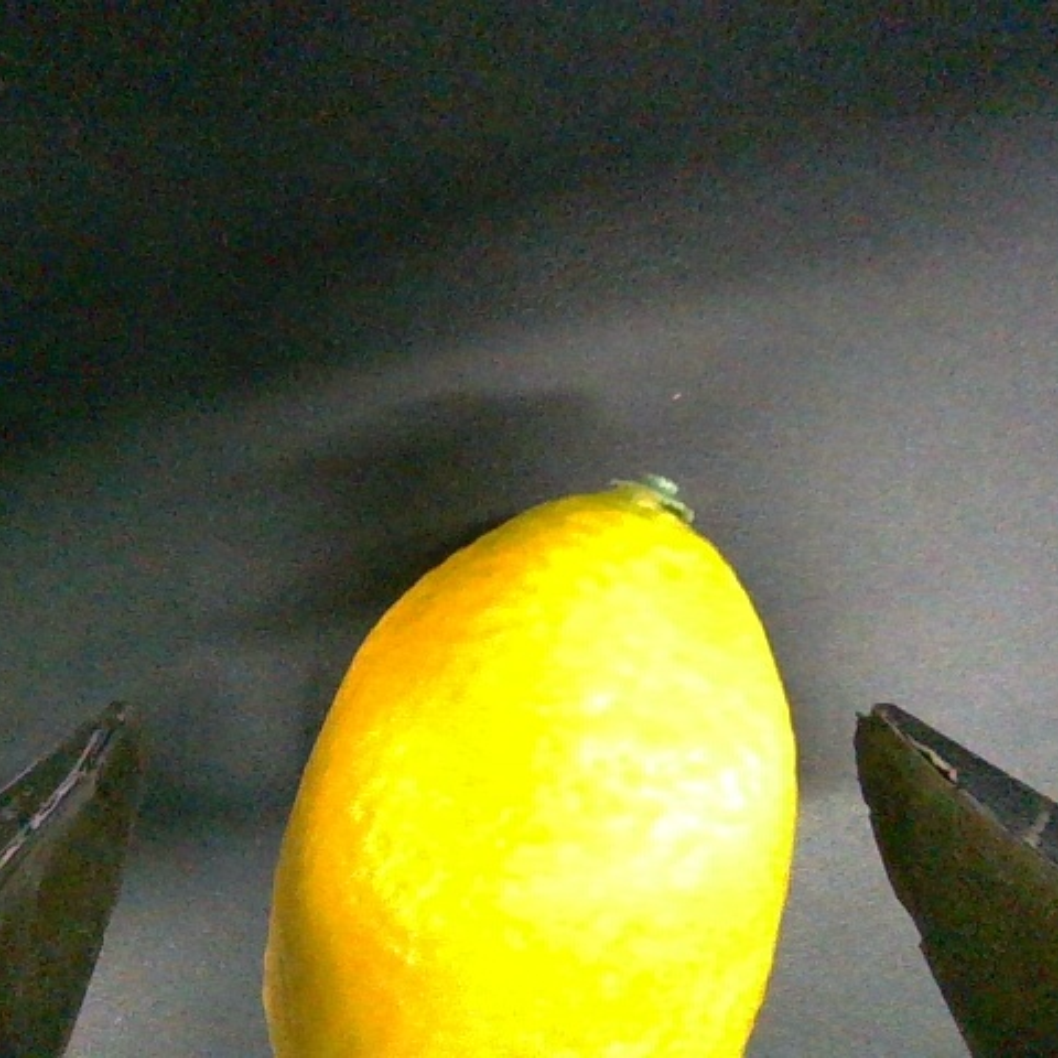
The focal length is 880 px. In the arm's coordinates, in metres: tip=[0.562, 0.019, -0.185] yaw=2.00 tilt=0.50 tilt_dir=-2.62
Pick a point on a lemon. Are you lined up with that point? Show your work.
Lemon: pixel (545, 772)
Where the gripper would land: (490, 736)
Error right in the image: about 0.005 m
Error up in the image: about 0.003 m
Image right, in the arm's axes = (cos(yaw), sin(yaw)) = (cos(2.00), sin(2.00)) = (-0.416, 0.909)
Image up, in the arm's axes = (-sin(yaw), cos(yaw)) = (-0.909, -0.416)
Move = error right * image right + error up * image up = 0.005 * (-0.416, 0.909) + 0.003 * (-0.909, -0.416) = (-0.005, 0.003) m
New position = tip + move = (0.562, 0.019) + (-0.005, 0.003) = (0.557, 0.022) m
Length of the move = sqrt((-0.005)^2 + 0.003^2) = 0.006 m
Lined up (within 0.02 m)? 0.006 < 0.02, so yes
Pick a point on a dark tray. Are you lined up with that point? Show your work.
Dark tray: pixel (380, 263)
Where the gripper would land: (490, 736)
Error right in the image: about -0.015 m
Error up in the image: about 0.060 m
Image right, in the arm's axes = (cos(yaw), sin(yaw)) = (cos(2.00), sin(2.00)) = (-0.416, 0.909)
Image up, in the arm's axes = (-sin(yaw), cos(yaw)) = (-0.909, -0.416)
Move = error right * image right + error up * image up = -0.015 * (-0.416, 0.909) + 0.060 * (-0.909, -0.416) = (-0.048, -0.039) m
New position = tip + move = (0.562, 0.019) + (-0.048, -0.039) = (0.514, -0.020) m
Length of the move = sqrt((-0.048)^2 + (-0.039)^2) = 0.062 m
Lined up (within 0.02 m)? 0.062 >= 0.02, so no
